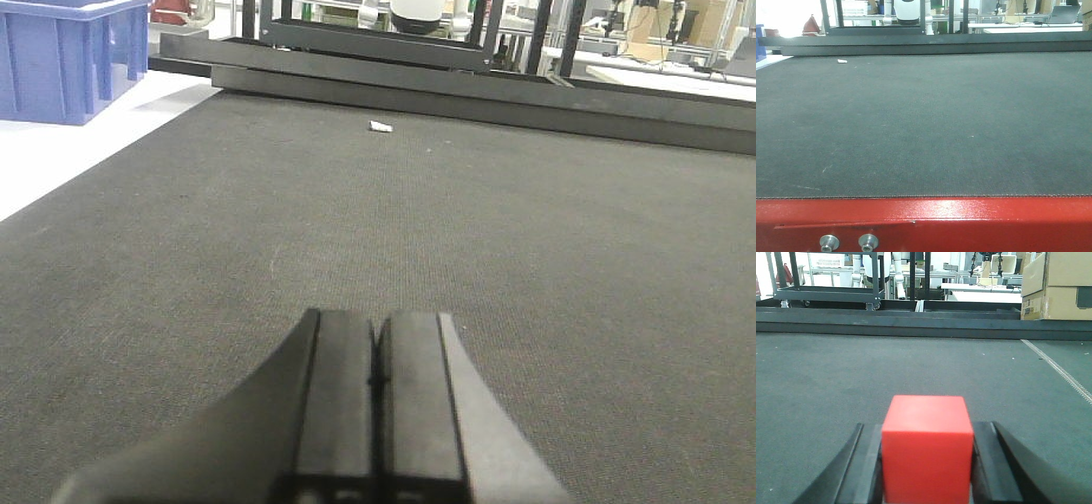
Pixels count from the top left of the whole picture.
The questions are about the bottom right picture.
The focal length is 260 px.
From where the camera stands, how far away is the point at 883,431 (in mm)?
89

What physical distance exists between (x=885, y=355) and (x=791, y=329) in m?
0.442

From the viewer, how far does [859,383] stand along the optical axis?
0.651 m

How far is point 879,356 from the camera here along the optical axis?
0.816 metres

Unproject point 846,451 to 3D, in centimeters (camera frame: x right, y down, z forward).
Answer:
(-2.7, 2.9, 9.1)

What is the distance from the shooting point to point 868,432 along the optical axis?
3.85 inches

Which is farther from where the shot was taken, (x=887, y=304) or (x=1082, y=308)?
(x=887, y=304)

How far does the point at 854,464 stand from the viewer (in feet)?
0.273

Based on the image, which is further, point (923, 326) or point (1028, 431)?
point (923, 326)

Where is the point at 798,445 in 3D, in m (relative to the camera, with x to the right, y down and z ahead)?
(-0.212, 0.131, 0.442)

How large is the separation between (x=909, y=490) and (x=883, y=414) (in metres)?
0.444

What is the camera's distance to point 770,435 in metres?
0.461

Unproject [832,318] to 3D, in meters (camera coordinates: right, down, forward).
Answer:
(-0.346, -0.187, 0.991)

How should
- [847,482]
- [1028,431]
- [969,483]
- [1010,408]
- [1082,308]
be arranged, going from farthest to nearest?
[1082,308], [1010,408], [1028,431], [969,483], [847,482]

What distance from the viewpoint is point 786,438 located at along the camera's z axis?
0.455 meters

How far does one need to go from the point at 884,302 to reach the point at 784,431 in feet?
4.660

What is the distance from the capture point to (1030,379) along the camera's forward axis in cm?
69.8

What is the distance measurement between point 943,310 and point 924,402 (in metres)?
1.724

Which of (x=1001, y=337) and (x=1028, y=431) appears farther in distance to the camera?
(x=1001, y=337)

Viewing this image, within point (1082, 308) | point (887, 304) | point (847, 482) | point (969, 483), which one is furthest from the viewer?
point (887, 304)

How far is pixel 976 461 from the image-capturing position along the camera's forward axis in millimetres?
88

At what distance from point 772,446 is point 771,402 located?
15.2 centimetres

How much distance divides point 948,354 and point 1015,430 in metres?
0.404
